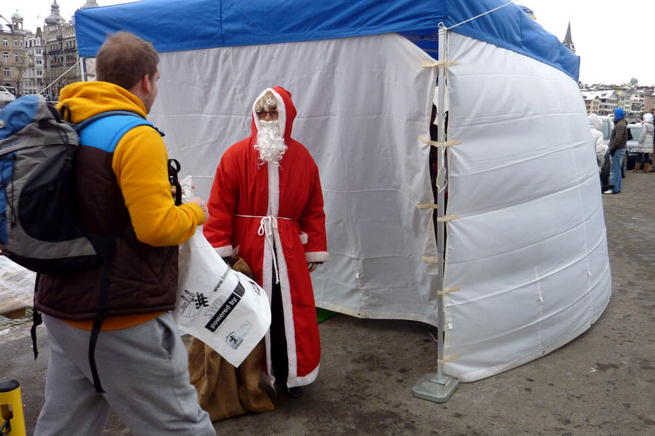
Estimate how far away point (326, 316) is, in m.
5.04
